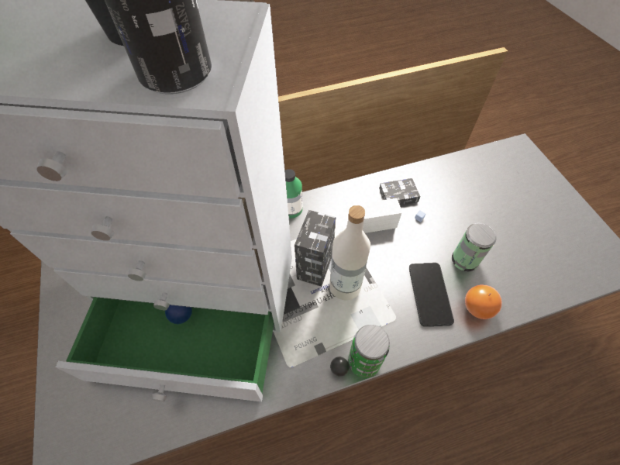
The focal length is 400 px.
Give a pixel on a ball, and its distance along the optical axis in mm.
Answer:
[339,366], 812 mm

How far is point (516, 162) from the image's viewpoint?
1.168 metres

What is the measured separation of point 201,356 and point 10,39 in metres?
0.638

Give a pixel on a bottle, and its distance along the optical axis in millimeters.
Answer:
(293, 194), 981 millimeters

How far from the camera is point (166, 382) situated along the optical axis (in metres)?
0.740

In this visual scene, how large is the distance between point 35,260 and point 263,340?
1.419 metres

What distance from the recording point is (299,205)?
1035 millimetres

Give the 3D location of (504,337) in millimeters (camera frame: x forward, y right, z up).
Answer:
(1497, 735, -396)

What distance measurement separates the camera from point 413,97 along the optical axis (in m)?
1.257

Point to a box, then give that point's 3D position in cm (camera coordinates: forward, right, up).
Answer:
[315,247], at (82.3, 1.0, -3.1)

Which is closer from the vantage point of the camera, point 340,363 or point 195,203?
point 195,203

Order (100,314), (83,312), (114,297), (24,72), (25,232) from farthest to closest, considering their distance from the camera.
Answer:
(83,312)
(100,314)
(114,297)
(25,232)
(24,72)

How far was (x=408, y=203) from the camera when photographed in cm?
108.3

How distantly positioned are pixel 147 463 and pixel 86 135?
1.251 meters

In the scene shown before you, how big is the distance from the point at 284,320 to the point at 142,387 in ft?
1.051

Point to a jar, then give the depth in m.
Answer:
[368, 350], 0.728 m

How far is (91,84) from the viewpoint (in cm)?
39.7

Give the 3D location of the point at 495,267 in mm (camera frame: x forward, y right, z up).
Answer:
(978, 458, -87)

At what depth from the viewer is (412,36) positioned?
8.507 feet

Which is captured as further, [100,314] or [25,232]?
[100,314]

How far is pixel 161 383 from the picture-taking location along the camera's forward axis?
0.751 metres
